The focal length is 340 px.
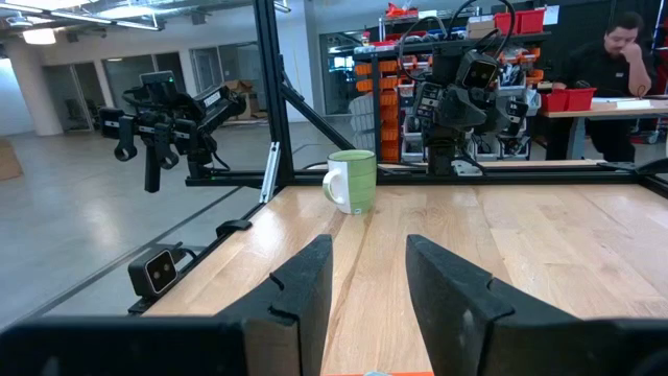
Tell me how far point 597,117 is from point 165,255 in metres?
2.526

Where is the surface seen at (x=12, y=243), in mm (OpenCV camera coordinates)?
(-2576, 422, 2666)

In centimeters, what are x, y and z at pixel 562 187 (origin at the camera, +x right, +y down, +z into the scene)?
(44.3, -0.6, 65.8)

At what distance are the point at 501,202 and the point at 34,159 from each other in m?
6.851

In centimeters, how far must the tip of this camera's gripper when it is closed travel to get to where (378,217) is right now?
48.9

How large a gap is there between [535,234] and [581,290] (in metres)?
0.137

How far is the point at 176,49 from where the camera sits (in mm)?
5237

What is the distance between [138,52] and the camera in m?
5.217

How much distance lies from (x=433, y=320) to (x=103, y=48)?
260.18 inches

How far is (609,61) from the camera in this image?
6.645 ft

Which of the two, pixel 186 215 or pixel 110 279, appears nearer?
pixel 110 279

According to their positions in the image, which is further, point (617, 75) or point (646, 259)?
point (617, 75)

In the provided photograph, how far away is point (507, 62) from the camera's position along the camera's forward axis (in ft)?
6.488

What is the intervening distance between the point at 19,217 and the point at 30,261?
126.7 centimetres

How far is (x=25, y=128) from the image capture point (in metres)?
5.160

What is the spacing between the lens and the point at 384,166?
2.752ft

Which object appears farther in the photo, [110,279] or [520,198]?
[110,279]

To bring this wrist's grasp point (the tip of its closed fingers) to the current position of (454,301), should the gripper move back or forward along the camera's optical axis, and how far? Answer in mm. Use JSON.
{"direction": "back", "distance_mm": 37}

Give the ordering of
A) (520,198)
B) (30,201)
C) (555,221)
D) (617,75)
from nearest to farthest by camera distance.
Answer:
(555,221)
(520,198)
(617,75)
(30,201)

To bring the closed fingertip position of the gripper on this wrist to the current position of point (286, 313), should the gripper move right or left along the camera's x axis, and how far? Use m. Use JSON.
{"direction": "left", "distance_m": 0.019}

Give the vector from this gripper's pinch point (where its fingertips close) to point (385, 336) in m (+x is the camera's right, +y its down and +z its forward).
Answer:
(0.038, 0.123, 0.218)

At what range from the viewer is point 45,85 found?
5.208 meters

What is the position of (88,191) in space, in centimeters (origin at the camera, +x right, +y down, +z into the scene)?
(-286.6, 1.1, 387.6)

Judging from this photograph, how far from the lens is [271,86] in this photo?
73.3 centimetres

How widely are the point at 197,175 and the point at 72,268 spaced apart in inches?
80.12

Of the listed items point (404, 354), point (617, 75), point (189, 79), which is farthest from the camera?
point (189, 79)

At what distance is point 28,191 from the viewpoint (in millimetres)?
4055
